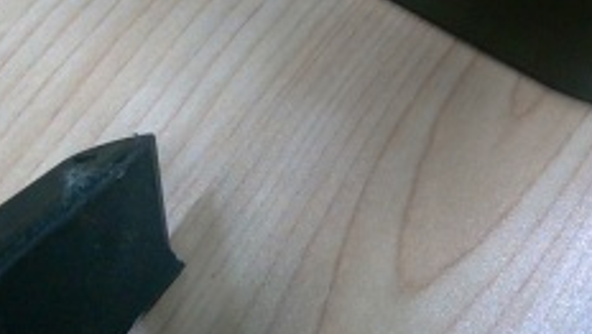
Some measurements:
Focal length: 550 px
Q: please estimate depth for point (343, 309)
Answer in cm.
A: roughly 9.2 cm
Q: please estimate depth for point (333, 136)
Answer in cm.
A: roughly 10.4 cm
Q: please estimate depth for point (488, 274)
Answer in cm.
A: roughly 9.0 cm
Q: please estimate depth for point (432, 110)
Answer in cm.
A: roughly 10.3 cm
Q: please estimate depth for point (154, 304)
Answer in cm.
A: roughly 9.7 cm
